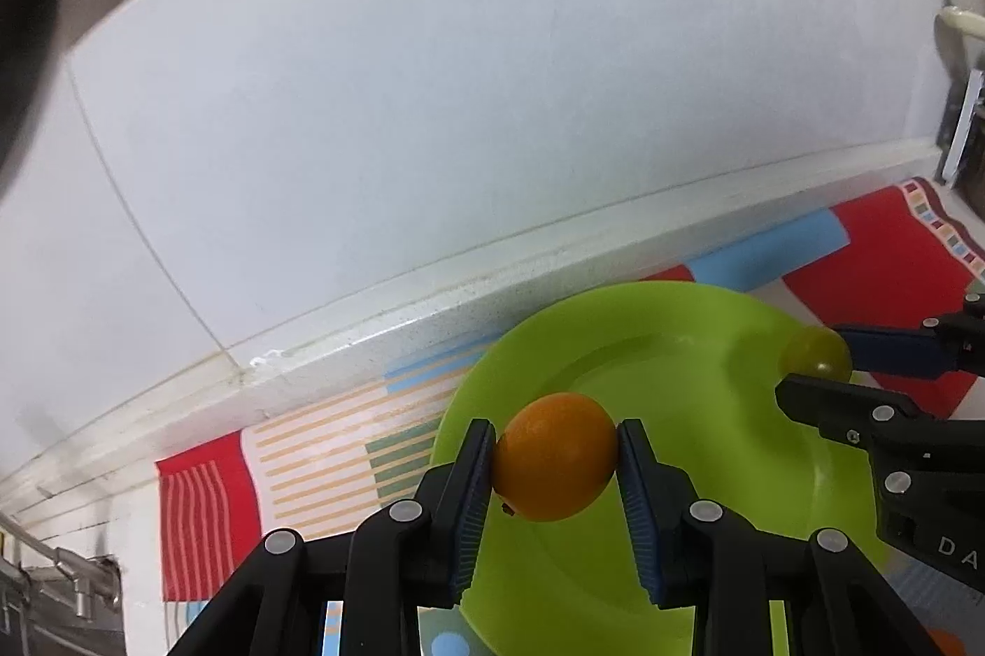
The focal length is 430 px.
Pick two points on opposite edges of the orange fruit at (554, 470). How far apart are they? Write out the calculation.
Real size ≈ 3.3 cm
Endpoints: (552, 522), (558, 392)
Apparent size = √((558 - 552)² + (522 - 392)²) = 130 px
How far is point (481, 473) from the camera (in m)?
0.090
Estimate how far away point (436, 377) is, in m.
0.223
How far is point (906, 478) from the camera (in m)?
0.073
